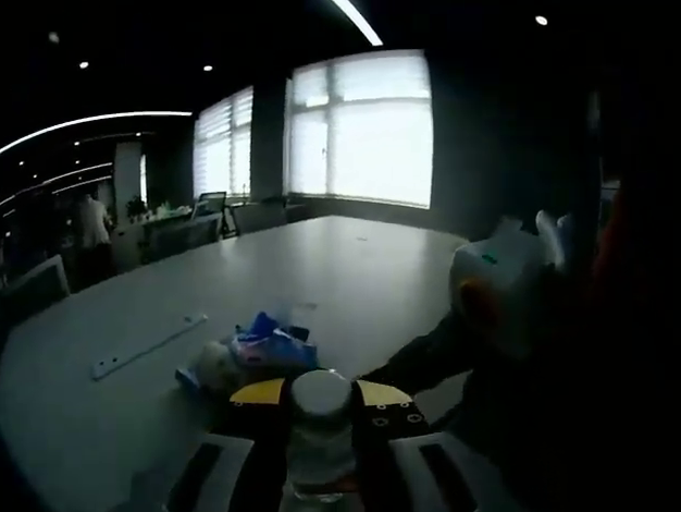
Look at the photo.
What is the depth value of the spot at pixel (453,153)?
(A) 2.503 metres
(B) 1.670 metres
(B) 1.670 metres
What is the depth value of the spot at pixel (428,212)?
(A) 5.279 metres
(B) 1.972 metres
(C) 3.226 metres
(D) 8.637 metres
(B) 1.972 metres
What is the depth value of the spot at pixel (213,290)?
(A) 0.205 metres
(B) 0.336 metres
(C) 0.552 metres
(C) 0.552 metres
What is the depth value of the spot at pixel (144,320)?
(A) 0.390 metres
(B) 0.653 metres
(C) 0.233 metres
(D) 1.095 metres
(A) 0.390 metres
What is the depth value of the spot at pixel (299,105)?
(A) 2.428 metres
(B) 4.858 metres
(A) 2.428 metres
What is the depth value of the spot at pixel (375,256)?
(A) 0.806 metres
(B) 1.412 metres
(A) 0.806 metres
